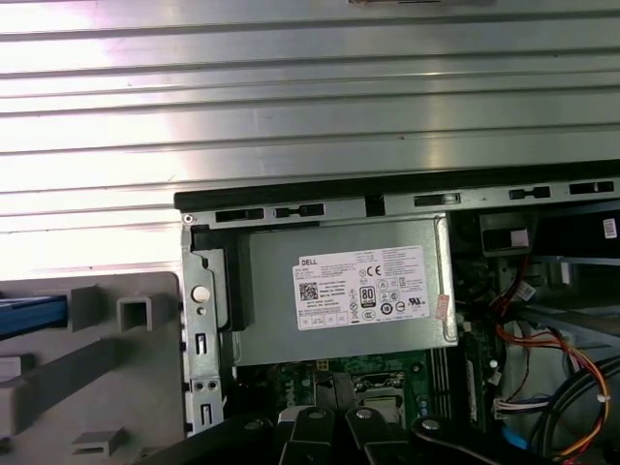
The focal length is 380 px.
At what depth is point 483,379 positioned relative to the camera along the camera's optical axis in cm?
34.4

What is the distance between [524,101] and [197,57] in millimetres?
339

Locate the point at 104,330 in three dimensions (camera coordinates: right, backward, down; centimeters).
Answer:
(-20.0, -36.8, 9.1)

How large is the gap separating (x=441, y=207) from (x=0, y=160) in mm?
421

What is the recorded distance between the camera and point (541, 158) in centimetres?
39.0

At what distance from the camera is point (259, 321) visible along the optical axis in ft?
0.723

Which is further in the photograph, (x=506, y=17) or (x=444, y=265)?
(x=506, y=17)

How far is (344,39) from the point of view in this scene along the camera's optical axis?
1.278 ft

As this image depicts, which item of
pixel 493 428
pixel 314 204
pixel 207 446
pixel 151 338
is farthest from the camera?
pixel 151 338

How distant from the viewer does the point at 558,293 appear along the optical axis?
368mm

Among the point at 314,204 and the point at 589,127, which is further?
the point at 589,127

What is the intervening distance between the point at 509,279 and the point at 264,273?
0.791ft

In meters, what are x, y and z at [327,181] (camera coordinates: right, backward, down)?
(0.010, -0.216, -0.031)

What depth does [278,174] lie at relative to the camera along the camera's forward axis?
0.383m

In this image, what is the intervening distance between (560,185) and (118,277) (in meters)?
0.372

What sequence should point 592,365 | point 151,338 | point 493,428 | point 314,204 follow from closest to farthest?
point 314,204 → point 592,365 → point 493,428 → point 151,338

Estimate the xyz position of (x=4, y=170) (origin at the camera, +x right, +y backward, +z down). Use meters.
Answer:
(-0.306, -0.378, -0.067)

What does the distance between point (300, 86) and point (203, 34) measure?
4.41 inches

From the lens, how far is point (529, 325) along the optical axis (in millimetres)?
341

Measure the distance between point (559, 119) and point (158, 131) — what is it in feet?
1.348

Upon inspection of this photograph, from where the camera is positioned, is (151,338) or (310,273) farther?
(151,338)

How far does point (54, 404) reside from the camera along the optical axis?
0.276 metres

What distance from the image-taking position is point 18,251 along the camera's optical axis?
1.233 ft
